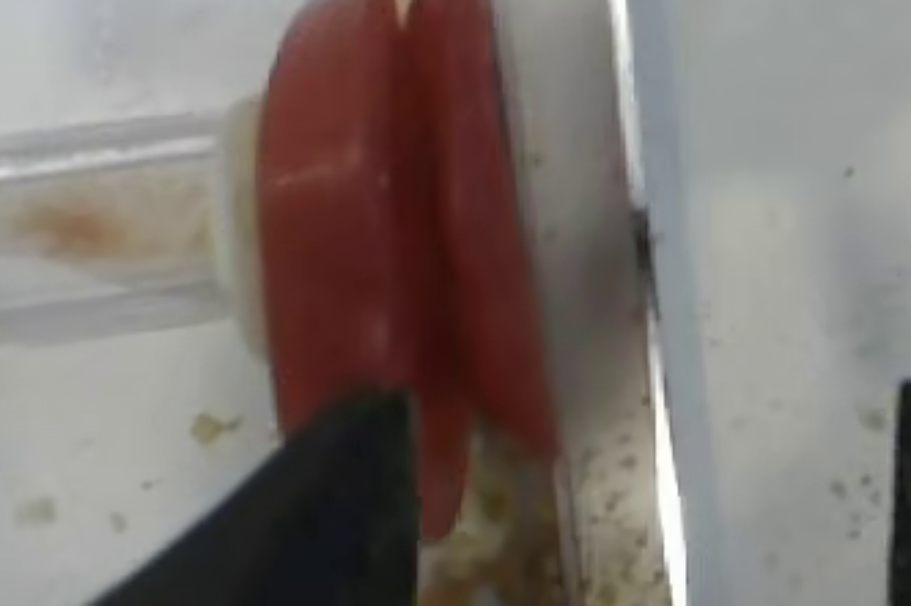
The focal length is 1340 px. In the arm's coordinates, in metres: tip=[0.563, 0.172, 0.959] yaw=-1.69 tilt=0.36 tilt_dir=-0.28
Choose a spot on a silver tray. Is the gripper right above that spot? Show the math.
Silver tray: at (618, 207)
Going straight down, the gripper lands at: (603, 305)
Gap right in the picture ≈ 0.003 m
Gap up in the picture ≈ 0.017 m
Picture right, in the arm's axes = (cos(yaw), sin(yaw)) = (cos(-1.69), sin(-1.69)) = (-0.119, -0.993)
Picture up, in the arm's axes = (-sin(yaw), cos(yaw)) = (0.993, -0.119)
Move = gap right × picture right + gap up × picture up = 0.003 × (-0.119, -0.993) + 0.017 × (0.993, -0.119) = (0.017, -0.005) m
Target = tip + move = (0.563, 0.172) + (0.017, -0.005) = (0.580, 0.167) m
Length of the move = √(0.017² + (-0.005)²) = 0.018 m
Lined up (within 0.02 m)? 0.018 < 0.02, so yes
